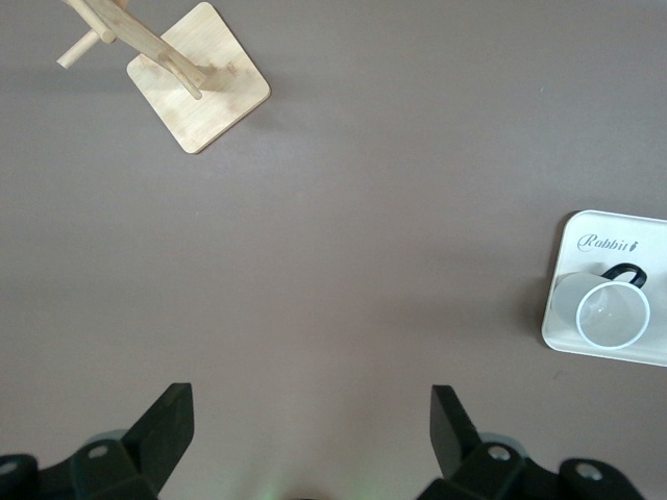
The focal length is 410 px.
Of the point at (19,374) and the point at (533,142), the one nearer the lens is the point at (533,142).
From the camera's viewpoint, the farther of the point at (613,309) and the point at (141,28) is the point at (613,309).
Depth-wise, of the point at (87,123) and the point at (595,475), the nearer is the point at (595,475).
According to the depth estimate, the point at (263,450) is 691 mm from the camera.
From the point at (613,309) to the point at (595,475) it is 600 mm.
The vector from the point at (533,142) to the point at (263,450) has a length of 662 mm.
